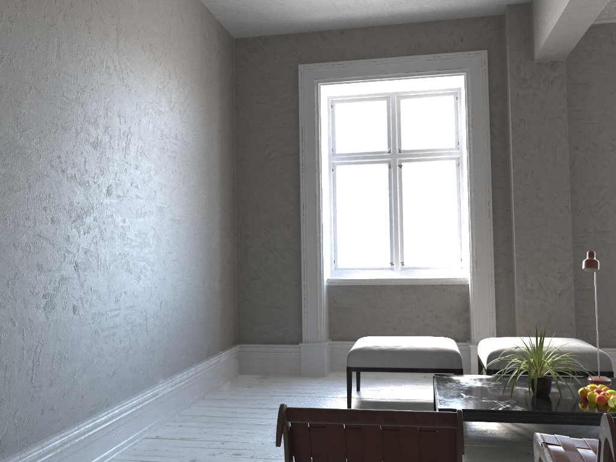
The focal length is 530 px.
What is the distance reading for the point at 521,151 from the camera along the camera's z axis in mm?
4606

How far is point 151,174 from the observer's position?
3593 millimetres

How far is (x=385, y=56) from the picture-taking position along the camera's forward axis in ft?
16.5

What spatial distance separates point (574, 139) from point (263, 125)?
9.41ft

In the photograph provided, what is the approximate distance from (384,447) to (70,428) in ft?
6.17

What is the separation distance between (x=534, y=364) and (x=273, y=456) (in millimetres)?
1585

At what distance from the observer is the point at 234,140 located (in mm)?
5236

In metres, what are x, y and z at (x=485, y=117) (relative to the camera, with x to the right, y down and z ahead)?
(1.40, -1.03, 4.83)

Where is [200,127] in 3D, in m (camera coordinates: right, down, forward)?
(-1.09, -0.86, 4.42)

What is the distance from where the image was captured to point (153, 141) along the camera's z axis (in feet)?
11.9

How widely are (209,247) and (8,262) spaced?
2.25 metres

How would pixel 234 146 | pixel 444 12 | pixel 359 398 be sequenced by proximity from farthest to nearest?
pixel 234 146 → pixel 444 12 → pixel 359 398

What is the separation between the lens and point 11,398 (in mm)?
2325

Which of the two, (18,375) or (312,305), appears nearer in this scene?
(18,375)

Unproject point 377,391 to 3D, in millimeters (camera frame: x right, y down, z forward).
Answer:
(384, 1325, 4402)

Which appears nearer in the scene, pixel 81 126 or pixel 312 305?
pixel 81 126

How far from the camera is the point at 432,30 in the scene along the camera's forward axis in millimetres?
4974

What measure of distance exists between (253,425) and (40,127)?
225 centimetres

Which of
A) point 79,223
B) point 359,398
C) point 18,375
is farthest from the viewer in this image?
point 359,398

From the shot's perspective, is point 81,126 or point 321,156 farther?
point 321,156

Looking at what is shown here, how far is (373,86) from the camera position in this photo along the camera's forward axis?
5.18m

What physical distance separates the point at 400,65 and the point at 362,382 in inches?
115

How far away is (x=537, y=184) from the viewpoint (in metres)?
4.57
